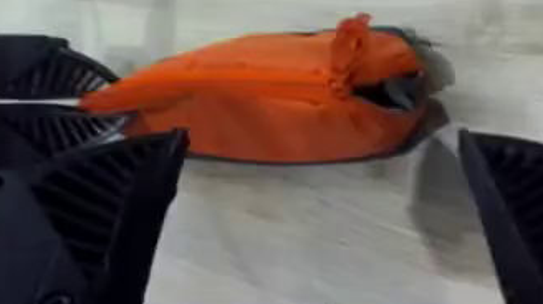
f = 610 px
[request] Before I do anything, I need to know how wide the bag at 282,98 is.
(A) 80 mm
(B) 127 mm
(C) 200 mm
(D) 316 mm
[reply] A
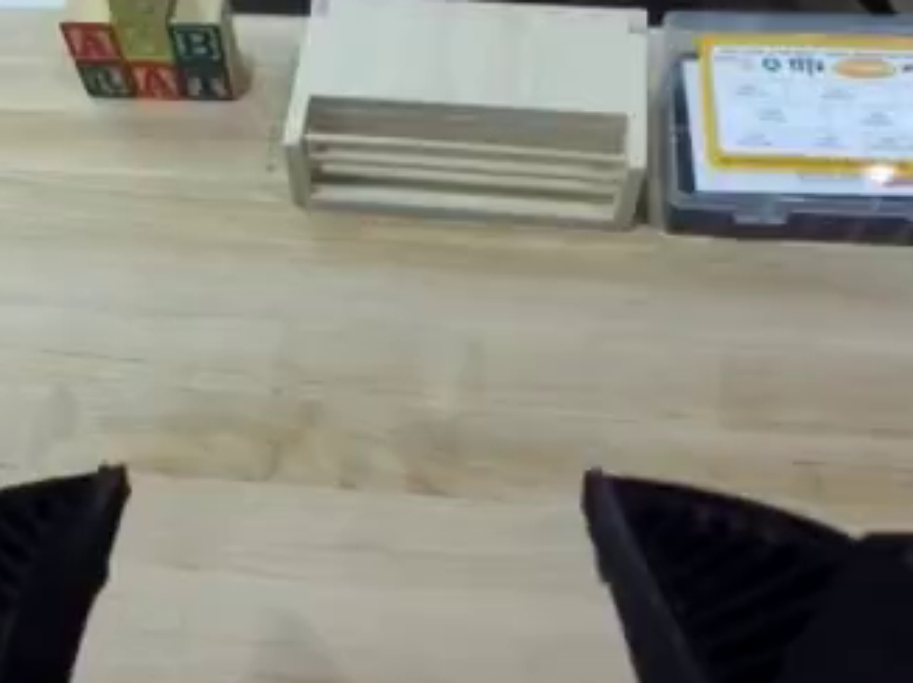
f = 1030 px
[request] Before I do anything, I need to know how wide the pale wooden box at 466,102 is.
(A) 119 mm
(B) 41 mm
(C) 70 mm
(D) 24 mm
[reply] A
